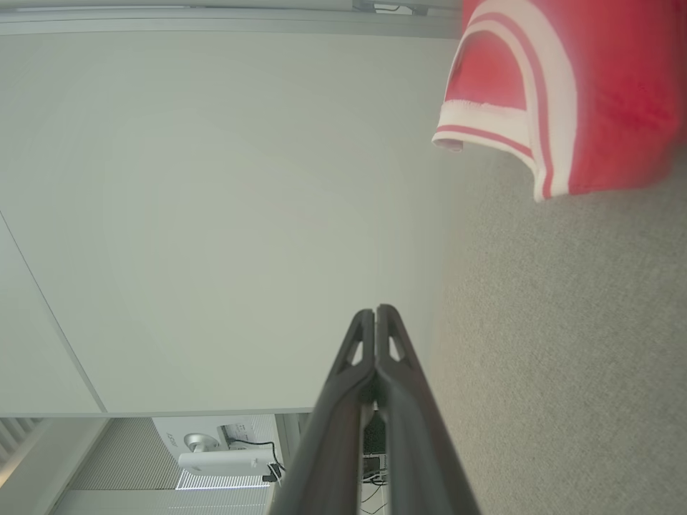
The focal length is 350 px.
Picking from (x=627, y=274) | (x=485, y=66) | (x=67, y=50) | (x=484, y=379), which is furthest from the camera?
(x=67, y=50)

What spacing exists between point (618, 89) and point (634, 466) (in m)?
0.162

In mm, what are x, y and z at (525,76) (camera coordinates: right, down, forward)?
(76, -75, 145)

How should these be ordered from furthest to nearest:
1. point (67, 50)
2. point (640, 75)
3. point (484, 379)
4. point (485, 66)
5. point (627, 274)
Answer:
1. point (67, 50)
2. point (484, 379)
3. point (485, 66)
4. point (627, 274)
5. point (640, 75)

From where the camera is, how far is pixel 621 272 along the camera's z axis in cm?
15.4

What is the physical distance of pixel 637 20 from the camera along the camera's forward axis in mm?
103

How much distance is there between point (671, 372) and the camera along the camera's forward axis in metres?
0.128

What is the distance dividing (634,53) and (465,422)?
1.105ft

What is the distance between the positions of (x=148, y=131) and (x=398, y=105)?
0.462 m

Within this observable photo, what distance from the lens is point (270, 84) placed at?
2.051 ft

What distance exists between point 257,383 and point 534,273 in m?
0.887

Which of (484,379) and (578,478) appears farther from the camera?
(484,379)

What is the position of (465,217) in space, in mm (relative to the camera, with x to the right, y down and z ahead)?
(128, -42, 366)

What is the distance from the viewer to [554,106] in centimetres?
13.2

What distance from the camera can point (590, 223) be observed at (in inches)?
6.91

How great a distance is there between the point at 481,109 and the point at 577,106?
0.084m

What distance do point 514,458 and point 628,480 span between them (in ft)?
0.351

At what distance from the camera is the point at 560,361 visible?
19.4 centimetres

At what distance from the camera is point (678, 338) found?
12.6 cm

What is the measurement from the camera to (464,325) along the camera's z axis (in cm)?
35.8

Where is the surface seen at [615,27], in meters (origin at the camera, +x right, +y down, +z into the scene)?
(0.088, -0.075, 0.110)

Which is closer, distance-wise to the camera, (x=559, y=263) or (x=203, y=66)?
(x=559, y=263)

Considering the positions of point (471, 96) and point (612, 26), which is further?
point (471, 96)
